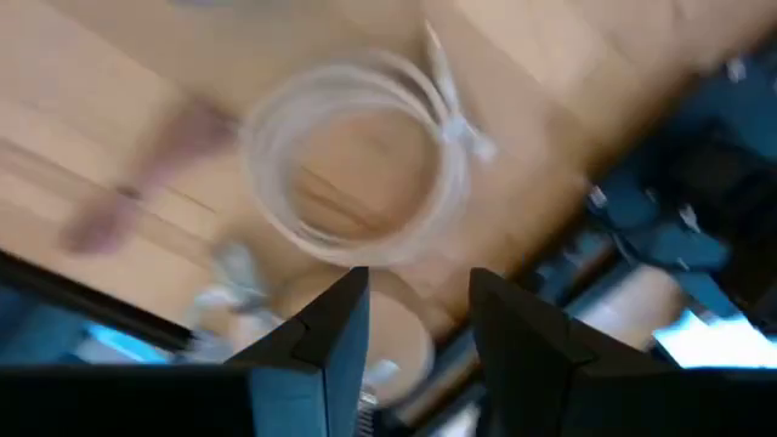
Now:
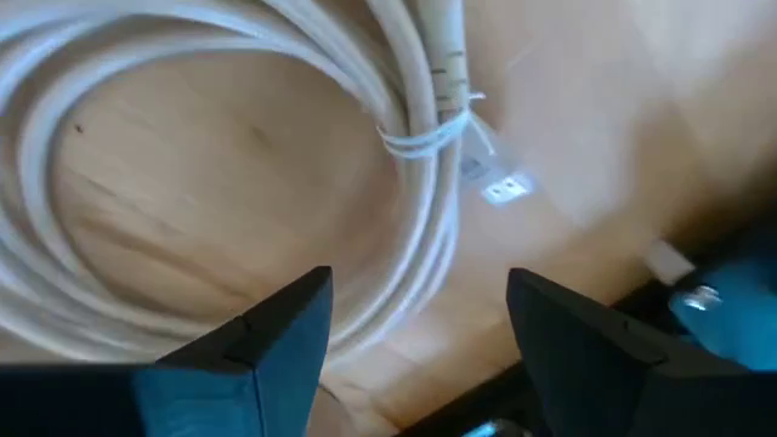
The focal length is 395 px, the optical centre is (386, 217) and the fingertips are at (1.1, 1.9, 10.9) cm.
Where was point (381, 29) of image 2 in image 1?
[424, 92]
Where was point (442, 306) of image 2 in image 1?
[465, 220]
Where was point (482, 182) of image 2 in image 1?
[474, 148]
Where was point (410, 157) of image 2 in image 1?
[444, 143]
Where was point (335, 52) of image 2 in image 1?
[408, 104]
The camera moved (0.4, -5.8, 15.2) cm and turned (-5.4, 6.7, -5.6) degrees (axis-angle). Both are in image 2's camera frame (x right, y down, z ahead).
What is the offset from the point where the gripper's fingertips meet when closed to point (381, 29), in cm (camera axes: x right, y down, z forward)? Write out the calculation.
Same point in image 1: (424, 92)
Lens distortion: small, but the shift is too small to rely on once the turn is undone
Depth ≈ 9.7 cm
Right of the camera = (x - centre x) * depth / focal length = (381 - 386) * 9.7 / 395 = -0.1 cm
Down from the camera = (y - centre y) * depth / focal length = (29 - 217) * 9.7 / 395 = -4.6 cm
From the fingertips = (right, down, depth) - fingertips = (-0.1, -4.6, 9.7) - (1.1, 1.9, 10.9) = (-1.2, -6.5, -1.2) cm
If I closed now, would that point be between the fingertips? no
